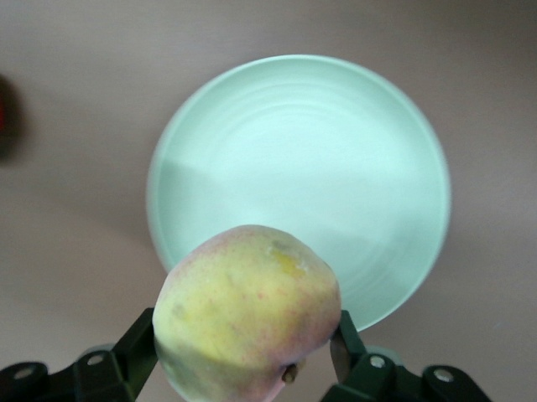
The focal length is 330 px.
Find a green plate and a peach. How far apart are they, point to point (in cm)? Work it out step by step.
Green plate: pixel (303, 146), depth ≈ 25.8 cm
Peach: pixel (250, 301), depth ≈ 11.5 cm
Gap in the image plane ≈ 8.7 cm
Depth gap = 25.8 - 11.5 = 14.3 cm
Distance = √(gap in the image plane² + depth gap²) = √(8.7² + 14.3²) = 16.7 cm
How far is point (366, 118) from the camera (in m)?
0.247
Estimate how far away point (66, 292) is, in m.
0.309
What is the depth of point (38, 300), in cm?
31.4
